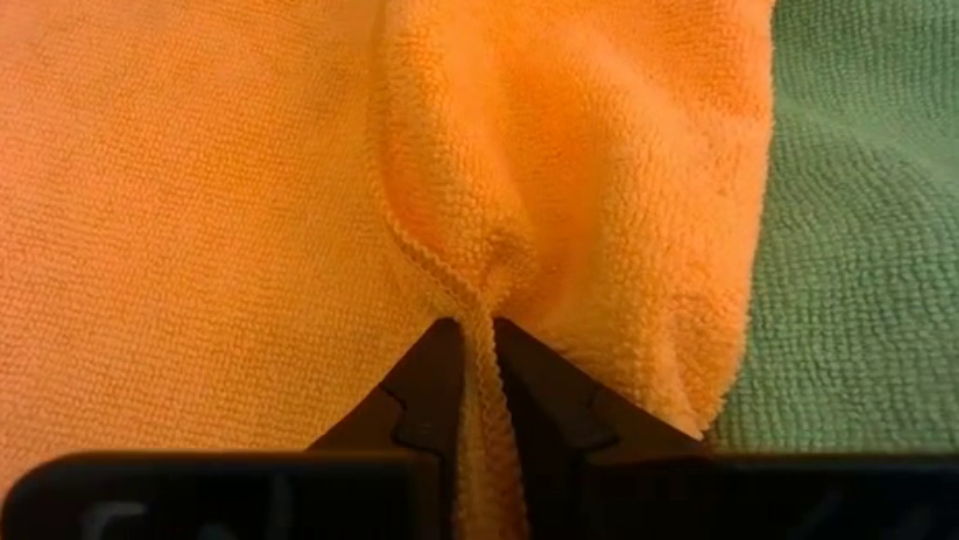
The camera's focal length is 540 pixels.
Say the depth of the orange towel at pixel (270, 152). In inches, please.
5.3 in.
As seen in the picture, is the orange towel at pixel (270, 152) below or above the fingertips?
Above.
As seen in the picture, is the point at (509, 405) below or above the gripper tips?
Below.
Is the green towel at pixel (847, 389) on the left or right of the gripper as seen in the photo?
Right.
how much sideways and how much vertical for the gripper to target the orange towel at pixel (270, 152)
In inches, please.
2.0 in to the left, then 1.2 in up.
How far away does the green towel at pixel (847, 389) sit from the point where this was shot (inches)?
3.7 in.
